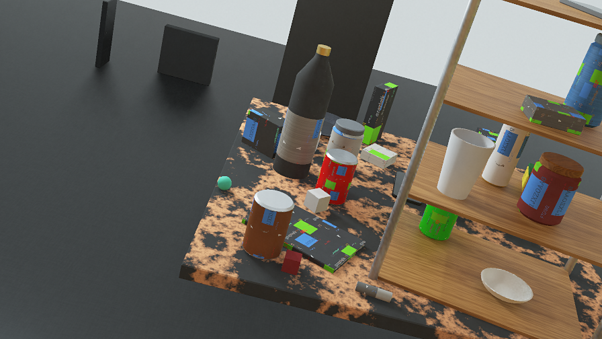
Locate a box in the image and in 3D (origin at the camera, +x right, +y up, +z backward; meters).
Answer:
(378, 111), at (0.217, 0.161, -1.735)

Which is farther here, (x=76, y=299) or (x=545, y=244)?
(x=76, y=299)

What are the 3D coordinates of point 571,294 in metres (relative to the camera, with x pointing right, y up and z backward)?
(0.563, -0.259, -1.292)

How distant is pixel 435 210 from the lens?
1.326 m

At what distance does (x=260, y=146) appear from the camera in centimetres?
154.3

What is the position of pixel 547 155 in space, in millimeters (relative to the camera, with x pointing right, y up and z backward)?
(443, 26, -1113)

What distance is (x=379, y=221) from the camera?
1.378m

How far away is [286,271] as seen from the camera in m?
1.109

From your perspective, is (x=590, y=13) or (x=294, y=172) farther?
(x=294, y=172)

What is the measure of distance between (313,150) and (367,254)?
318mm

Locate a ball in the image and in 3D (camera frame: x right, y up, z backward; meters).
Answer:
[224,183], at (-0.160, -0.029, -1.307)

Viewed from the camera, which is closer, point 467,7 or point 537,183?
point 467,7

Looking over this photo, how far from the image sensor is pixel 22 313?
1.967 m

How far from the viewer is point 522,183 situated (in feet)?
4.158

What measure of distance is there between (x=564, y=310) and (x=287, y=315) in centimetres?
123.5

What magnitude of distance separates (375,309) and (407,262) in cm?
18.6

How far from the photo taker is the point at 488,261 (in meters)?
1.328

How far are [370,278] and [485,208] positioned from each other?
24.6 cm

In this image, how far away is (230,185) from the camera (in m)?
1.317
